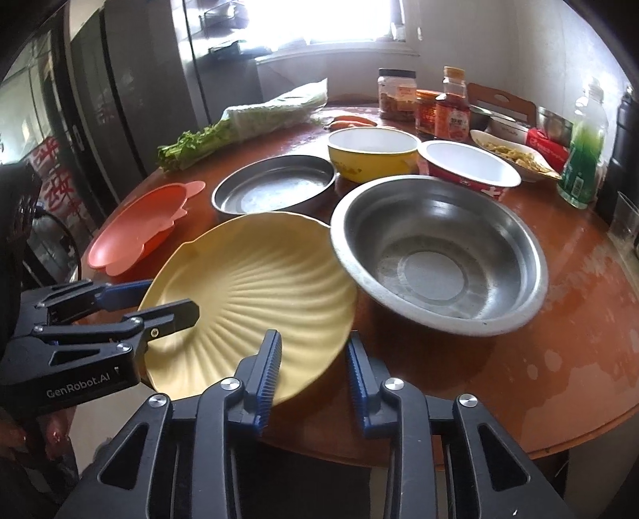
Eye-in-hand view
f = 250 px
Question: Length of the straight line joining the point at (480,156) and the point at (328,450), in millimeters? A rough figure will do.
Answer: Approximately 306 millimetres.

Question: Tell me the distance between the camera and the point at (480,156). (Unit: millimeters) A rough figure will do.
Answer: About 210 millimetres from the camera.

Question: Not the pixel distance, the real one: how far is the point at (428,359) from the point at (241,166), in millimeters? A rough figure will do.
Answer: roughly 364 millimetres

